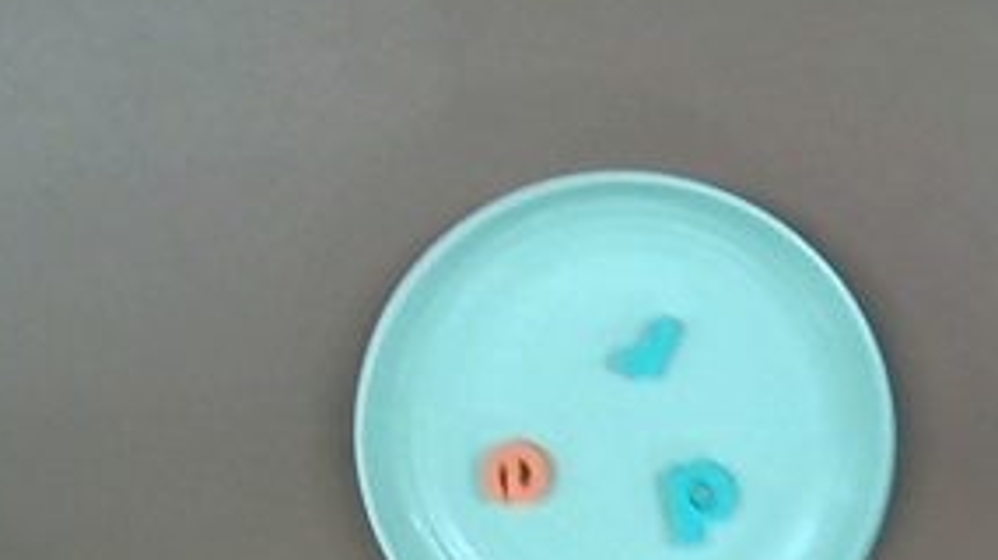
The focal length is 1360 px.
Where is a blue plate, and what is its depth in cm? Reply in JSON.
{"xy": [625, 397], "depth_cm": 51.9}
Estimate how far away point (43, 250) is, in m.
0.512
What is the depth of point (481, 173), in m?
0.508
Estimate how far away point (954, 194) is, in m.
0.511
